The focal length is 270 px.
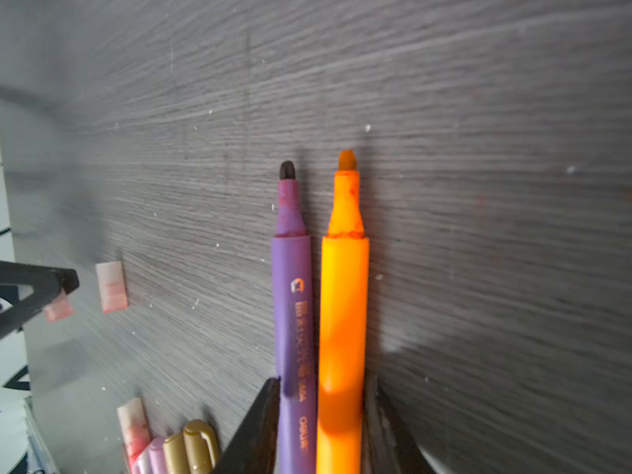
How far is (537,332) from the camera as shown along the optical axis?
0.07 m

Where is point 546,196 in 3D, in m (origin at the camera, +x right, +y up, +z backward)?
(0.056, 0.009, -0.063)

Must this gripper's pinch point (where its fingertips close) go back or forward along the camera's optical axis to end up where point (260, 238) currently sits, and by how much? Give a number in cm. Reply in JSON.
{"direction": "forward", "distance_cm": 2.7}

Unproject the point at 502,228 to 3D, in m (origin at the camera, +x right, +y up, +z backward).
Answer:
(0.050, 0.002, -0.069)

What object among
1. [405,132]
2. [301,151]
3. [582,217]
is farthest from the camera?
[301,151]

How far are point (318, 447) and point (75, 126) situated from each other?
310mm

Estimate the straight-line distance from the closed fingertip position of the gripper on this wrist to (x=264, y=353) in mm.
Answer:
42

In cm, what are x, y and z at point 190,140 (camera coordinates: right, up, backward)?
(-6.7, 4.8, -14.5)

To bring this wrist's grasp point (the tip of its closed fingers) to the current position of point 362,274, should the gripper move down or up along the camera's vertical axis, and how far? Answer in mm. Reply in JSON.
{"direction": "up", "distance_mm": 40}

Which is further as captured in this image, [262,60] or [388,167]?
[262,60]

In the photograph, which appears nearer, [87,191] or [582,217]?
[582,217]

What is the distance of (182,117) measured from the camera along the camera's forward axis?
14.7cm

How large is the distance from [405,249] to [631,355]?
0.05 meters

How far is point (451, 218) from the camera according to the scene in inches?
2.98

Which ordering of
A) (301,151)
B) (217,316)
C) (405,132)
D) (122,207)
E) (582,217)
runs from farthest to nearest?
(122,207) → (217,316) → (301,151) → (405,132) → (582,217)

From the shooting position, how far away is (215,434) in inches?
6.24

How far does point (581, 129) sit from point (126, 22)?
23.7 cm

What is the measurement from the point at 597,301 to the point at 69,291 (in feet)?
0.99

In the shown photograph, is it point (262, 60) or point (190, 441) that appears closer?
point (262, 60)

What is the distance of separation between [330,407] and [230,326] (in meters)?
0.07

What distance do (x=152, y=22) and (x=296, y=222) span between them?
152 millimetres

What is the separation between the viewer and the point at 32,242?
39.5 centimetres

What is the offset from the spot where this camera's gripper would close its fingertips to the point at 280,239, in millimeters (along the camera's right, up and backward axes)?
(-15, 50, -2)

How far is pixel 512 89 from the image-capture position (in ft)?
0.21

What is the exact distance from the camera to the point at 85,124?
23.0 cm

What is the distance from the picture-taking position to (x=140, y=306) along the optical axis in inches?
7.91

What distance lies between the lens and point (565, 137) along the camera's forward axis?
60mm
